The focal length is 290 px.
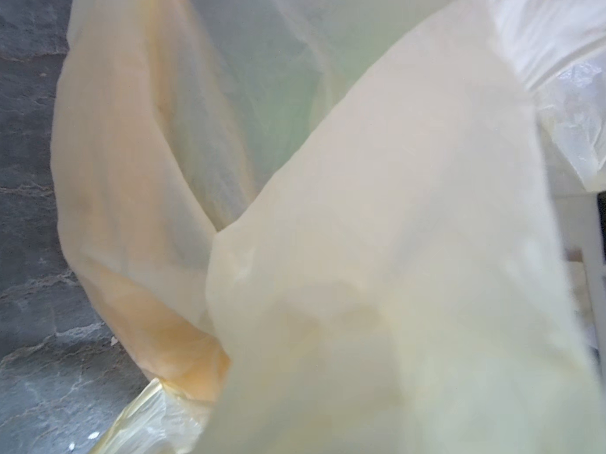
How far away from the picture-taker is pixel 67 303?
0.120 meters

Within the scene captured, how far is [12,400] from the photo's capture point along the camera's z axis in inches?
4.32

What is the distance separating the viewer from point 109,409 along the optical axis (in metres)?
0.129

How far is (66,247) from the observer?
11.9 cm

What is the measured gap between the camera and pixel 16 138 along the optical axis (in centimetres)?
11.0

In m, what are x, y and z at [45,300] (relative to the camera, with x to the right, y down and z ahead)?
(-0.104, 0.027, 0.116)

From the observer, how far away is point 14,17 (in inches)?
4.33

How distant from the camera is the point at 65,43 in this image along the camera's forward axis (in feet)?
0.394

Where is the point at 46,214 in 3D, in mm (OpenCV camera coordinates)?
(-106, -5, 116)

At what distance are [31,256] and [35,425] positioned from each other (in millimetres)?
61

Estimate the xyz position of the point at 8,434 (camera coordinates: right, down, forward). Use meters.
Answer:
(-0.109, 0.071, 0.109)

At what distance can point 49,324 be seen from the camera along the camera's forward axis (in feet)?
0.382

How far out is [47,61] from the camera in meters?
0.117

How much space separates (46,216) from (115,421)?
8.7cm

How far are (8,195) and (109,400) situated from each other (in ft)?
0.295
